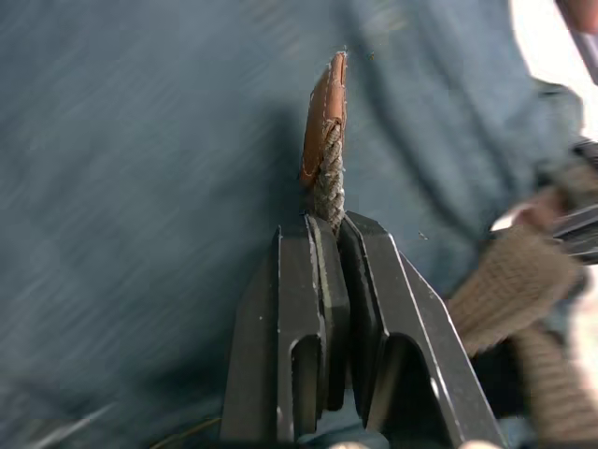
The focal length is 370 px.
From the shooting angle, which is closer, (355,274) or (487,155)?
(355,274)

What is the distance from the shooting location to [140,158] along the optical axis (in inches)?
3.87

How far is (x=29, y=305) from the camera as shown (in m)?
0.079

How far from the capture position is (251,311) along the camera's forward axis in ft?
0.208

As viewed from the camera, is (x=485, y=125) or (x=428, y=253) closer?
(x=428, y=253)

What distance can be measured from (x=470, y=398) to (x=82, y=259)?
8.5cm

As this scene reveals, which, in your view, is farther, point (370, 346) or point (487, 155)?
point (487, 155)

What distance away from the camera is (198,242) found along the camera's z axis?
10.1cm

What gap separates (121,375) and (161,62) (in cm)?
8.7

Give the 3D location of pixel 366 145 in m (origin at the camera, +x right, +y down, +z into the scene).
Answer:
(0.028, -0.032, 0.149)

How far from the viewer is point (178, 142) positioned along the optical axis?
10.5 centimetres

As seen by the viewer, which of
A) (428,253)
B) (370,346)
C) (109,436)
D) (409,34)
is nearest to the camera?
(370,346)

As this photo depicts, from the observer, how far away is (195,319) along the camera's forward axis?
0.095 m

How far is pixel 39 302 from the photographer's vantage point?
0.080 m

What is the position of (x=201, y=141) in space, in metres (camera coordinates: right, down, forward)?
(-0.029, -0.024, 0.109)

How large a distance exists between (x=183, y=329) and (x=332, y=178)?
0.053m

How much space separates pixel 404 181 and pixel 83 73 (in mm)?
121

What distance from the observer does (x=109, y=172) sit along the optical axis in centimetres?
9.4

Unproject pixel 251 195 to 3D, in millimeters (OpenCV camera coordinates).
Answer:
(-14, -8, 113)

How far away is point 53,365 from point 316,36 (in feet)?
0.467

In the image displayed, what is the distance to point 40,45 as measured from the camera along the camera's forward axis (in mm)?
92

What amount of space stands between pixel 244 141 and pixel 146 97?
31 millimetres

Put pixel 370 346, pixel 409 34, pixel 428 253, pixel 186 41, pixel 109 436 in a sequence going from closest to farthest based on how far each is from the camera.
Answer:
pixel 370 346, pixel 109 436, pixel 186 41, pixel 428 253, pixel 409 34
